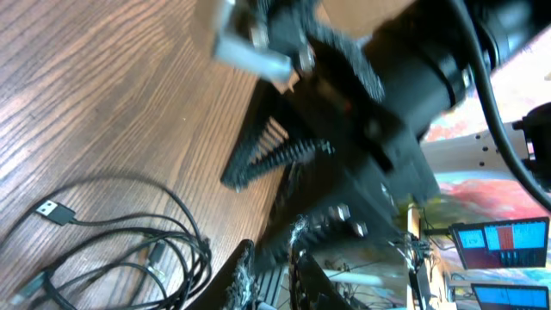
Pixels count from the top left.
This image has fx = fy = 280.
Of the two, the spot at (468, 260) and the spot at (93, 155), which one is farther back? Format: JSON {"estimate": "spot at (468, 260)"}
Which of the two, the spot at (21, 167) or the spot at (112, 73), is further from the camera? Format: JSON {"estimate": "spot at (112, 73)"}
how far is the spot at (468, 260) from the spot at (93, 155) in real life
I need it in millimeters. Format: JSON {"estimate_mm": 1740}
